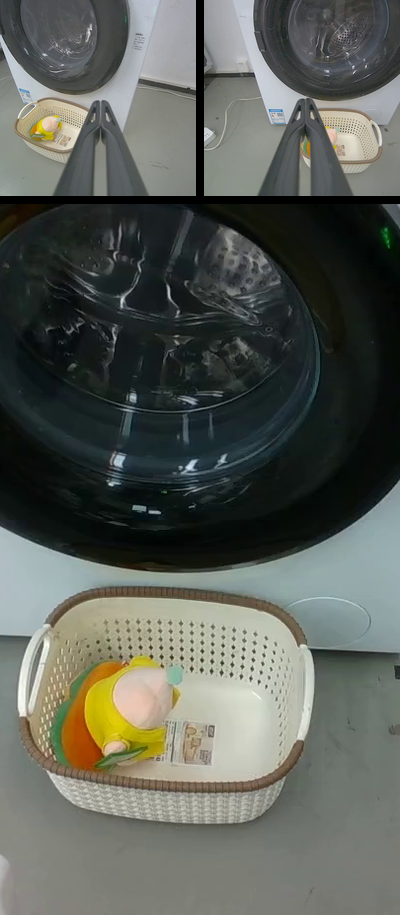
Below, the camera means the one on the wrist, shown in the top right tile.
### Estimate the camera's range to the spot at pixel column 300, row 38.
44.4cm

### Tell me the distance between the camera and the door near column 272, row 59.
44.6cm

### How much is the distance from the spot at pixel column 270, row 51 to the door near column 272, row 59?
2.7cm

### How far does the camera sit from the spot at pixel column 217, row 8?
87.6cm

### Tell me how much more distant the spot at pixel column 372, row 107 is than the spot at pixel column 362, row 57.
12.0cm

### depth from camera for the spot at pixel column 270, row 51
43.1cm

